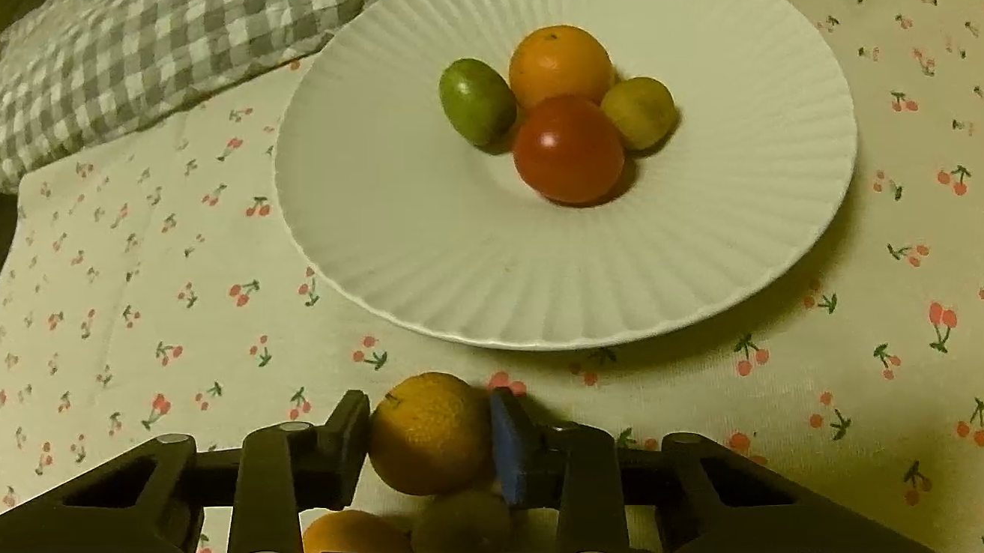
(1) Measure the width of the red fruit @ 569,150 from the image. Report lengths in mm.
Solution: ~38 mm
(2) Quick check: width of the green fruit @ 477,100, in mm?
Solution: ~35 mm
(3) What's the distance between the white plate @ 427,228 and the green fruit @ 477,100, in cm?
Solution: ~5.6 cm
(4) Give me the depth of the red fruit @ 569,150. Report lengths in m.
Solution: ~0.179 m
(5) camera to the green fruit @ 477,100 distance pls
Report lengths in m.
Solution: ~0.205 m
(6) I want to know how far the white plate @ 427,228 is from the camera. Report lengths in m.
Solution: ~0.189 m
